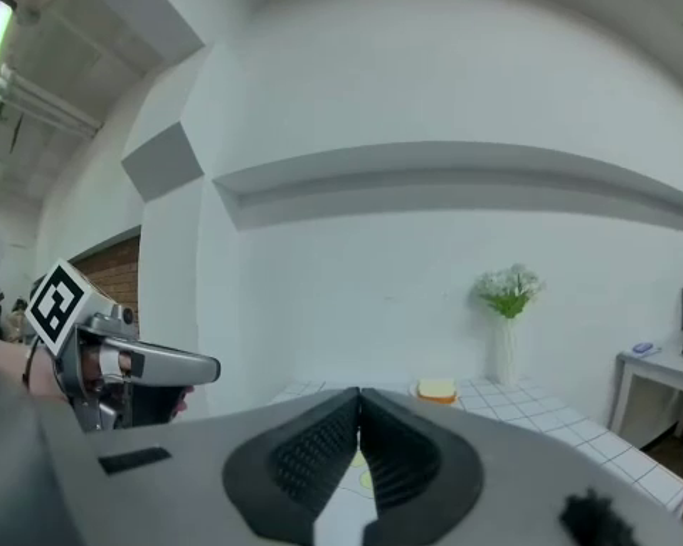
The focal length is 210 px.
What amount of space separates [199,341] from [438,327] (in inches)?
29.97

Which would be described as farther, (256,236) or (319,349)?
(256,236)

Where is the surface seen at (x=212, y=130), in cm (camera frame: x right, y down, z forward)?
(-48.3, -52.5, 65.8)

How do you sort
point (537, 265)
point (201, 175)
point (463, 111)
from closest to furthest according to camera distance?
1. point (463, 111)
2. point (537, 265)
3. point (201, 175)

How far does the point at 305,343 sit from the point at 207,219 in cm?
54.1

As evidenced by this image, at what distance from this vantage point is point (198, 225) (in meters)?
0.634

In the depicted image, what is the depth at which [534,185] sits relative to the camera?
0.572 meters

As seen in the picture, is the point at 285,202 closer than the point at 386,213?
No

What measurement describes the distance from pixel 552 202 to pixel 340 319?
2.912 ft

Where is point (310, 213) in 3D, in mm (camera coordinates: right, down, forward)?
(-110, -211, 752)

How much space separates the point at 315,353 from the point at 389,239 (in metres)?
0.462

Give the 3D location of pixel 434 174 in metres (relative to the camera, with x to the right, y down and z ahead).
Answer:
(0.315, -0.345, 0.660)

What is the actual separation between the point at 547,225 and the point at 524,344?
1.420ft

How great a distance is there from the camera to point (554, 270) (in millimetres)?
540

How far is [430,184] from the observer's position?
663 mm

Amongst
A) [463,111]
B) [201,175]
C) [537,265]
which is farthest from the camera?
[201,175]

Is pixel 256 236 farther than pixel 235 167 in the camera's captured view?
Yes

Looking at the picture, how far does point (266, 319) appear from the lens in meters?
0.767

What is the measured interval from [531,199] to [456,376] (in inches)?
26.68

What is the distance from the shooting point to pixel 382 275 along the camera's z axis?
26.83 inches

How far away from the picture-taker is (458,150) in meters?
0.537

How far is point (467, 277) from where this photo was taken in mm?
617

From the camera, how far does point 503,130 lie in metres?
0.469
